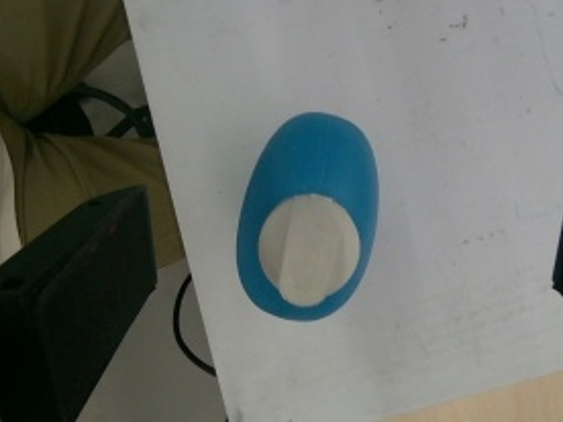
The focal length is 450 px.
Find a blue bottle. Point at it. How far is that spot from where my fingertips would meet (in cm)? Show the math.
Where the fingertips would meet: pixel (348, 202), depth ≈ 11.2 cm
Blue bottle: pixel (309, 229), depth ≈ 13.8 cm
Ahead = object depth - fingertip depth = 13.8 - 11.2 = 2.6 cm
Right of the fingertips ≈ -1.0 cm
Down from the fingertips ≈ 1.0 cm
Total distance = sqrt(ahead^2 + right^2 + down^2) = sqrt(2.6^2 + (-1.0)^2 + 1.0^2) = 3.0 cm
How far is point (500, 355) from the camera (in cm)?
34.7
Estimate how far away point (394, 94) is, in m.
0.335
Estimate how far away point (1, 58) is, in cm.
44.1
